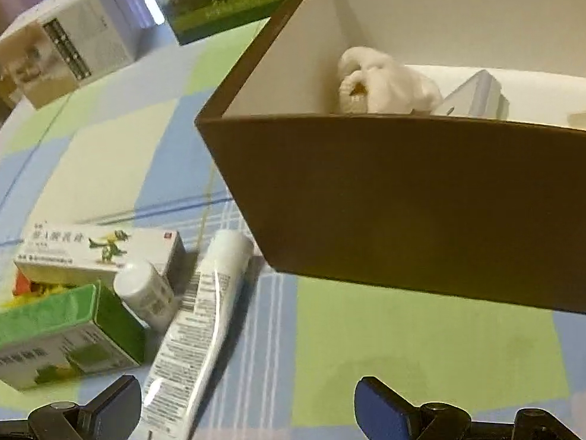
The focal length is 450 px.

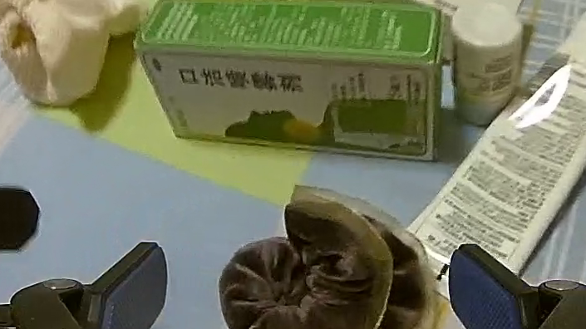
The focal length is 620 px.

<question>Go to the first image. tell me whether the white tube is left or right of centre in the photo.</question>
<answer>left</answer>
